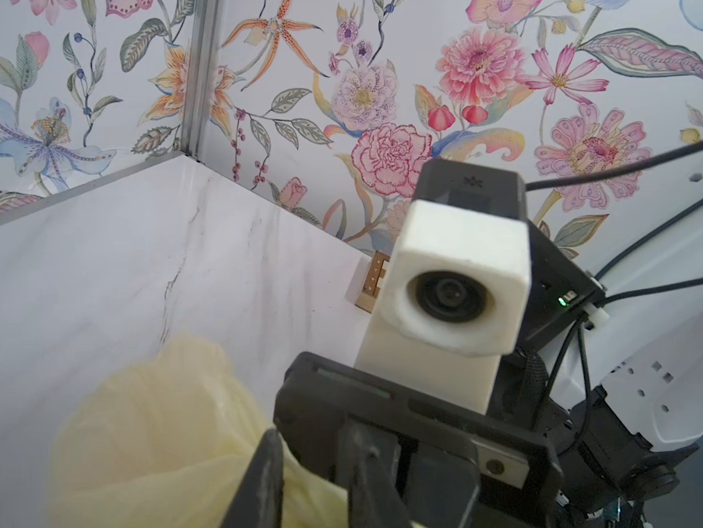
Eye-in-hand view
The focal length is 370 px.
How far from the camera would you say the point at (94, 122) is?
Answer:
56.2 cm
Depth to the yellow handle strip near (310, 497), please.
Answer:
9.3 cm
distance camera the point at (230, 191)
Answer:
68.8 cm
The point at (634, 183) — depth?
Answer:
60.8 cm
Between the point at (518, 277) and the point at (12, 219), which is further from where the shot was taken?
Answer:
the point at (12, 219)
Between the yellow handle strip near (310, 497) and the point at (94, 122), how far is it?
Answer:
68.1 cm
